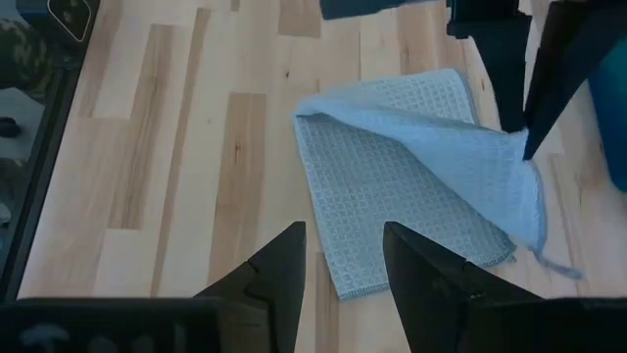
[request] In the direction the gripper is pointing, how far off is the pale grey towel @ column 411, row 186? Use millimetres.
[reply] approximately 184 mm
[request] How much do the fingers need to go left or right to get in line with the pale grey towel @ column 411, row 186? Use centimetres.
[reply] 8.1 cm right
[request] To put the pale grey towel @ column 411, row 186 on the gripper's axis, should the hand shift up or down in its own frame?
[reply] down
